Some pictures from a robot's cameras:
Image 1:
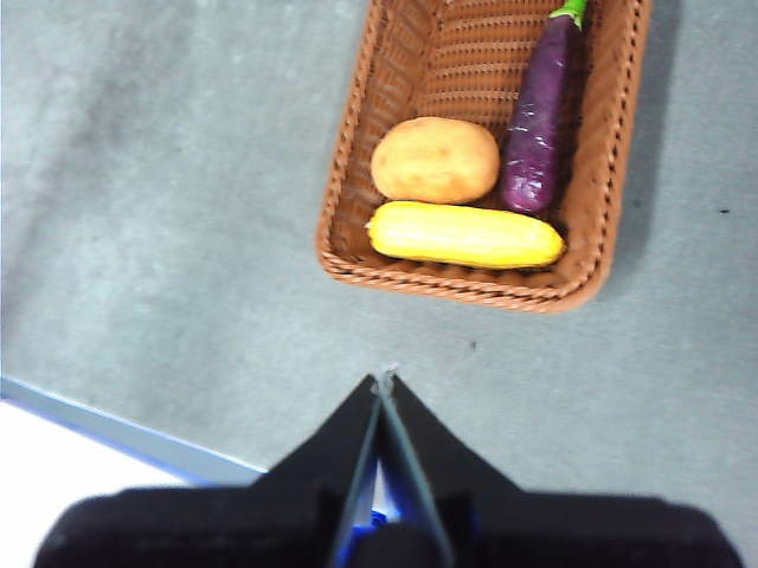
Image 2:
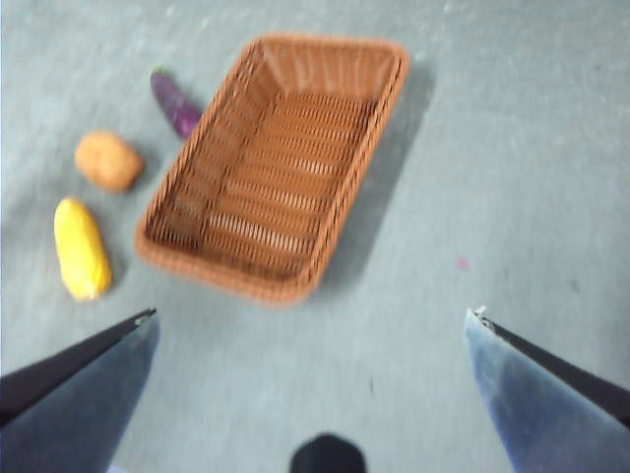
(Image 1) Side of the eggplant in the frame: right.
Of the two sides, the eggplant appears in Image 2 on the left.
